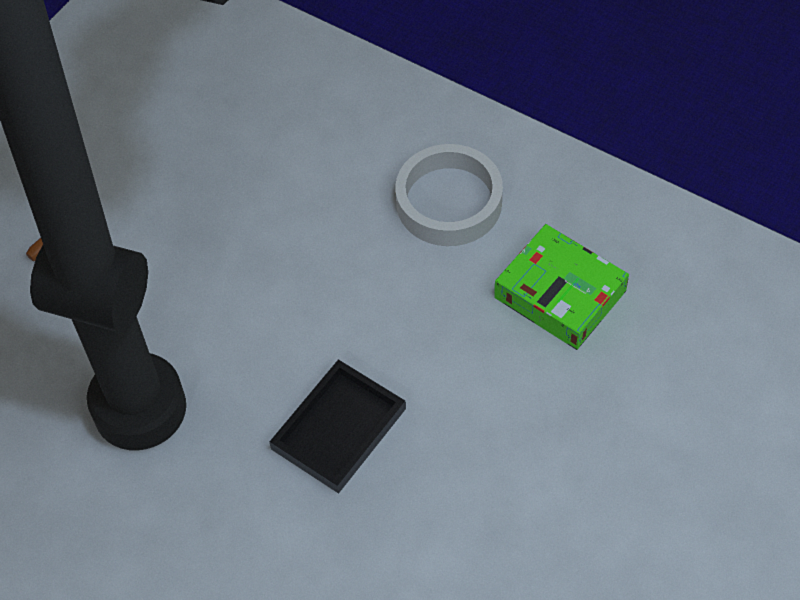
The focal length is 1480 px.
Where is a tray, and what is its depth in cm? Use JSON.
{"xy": [338, 425], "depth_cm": 119.8}
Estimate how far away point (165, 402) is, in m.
1.178
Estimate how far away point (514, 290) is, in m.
1.230
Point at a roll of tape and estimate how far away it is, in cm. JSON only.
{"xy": [444, 161], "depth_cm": 132.6}
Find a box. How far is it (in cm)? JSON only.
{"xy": [561, 286], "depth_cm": 123.0}
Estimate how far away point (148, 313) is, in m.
1.264
